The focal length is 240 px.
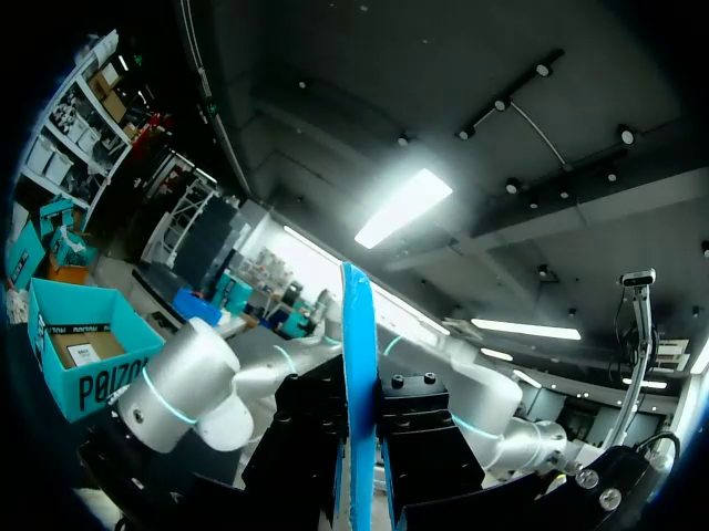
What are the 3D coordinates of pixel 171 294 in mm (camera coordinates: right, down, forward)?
(-1372, 159, 1270)

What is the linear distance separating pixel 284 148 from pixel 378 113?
2110 millimetres

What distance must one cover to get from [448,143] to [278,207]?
13.065ft

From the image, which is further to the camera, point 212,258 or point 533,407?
point 533,407

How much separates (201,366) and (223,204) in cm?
200.8

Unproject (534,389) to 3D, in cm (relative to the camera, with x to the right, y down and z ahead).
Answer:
(452.6, 307.5, 430.7)

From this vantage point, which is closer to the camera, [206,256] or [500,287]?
[206,256]

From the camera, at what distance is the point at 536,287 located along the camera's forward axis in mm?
2917

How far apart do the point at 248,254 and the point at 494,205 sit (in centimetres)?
457.1

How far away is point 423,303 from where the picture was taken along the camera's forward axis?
16.310ft

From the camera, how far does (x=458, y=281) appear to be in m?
4.033

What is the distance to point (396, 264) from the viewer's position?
171.97 inches

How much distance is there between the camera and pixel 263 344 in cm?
183.4

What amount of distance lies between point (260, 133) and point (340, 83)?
2263mm

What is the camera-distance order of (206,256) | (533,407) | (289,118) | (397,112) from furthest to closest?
(533,407)
(289,118)
(397,112)
(206,256)

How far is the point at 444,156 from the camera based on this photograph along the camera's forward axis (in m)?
2.081

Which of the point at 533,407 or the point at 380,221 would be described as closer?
the point at 380,221

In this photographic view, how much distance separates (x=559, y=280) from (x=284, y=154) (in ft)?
15.956

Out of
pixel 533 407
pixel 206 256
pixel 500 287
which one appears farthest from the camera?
pixel 533 407

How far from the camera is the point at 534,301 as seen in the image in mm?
2874

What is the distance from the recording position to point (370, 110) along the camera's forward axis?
2016 millimetres

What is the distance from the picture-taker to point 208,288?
1.754 metres

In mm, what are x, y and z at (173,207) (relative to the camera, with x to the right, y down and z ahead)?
(-3892, -1353, 3537)
